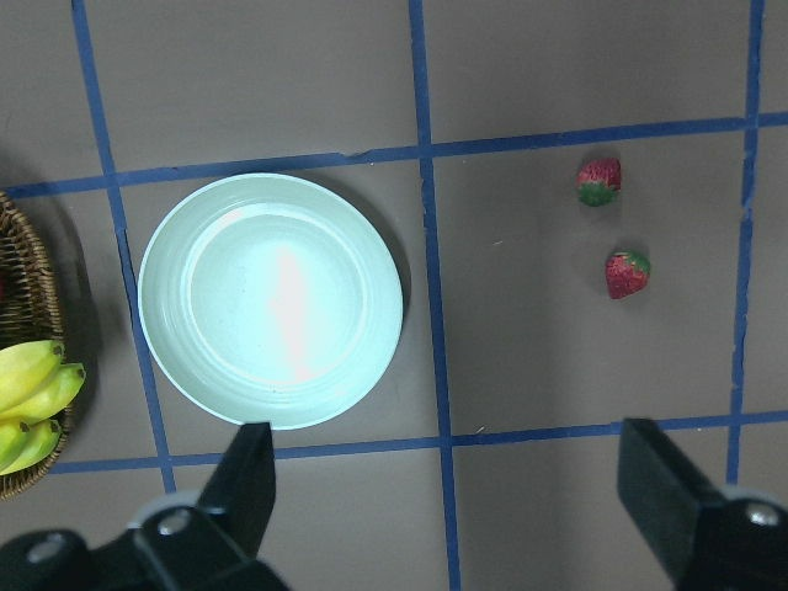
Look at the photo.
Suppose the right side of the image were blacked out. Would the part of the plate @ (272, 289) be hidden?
No
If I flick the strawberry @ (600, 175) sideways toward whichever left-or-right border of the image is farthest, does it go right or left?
Left
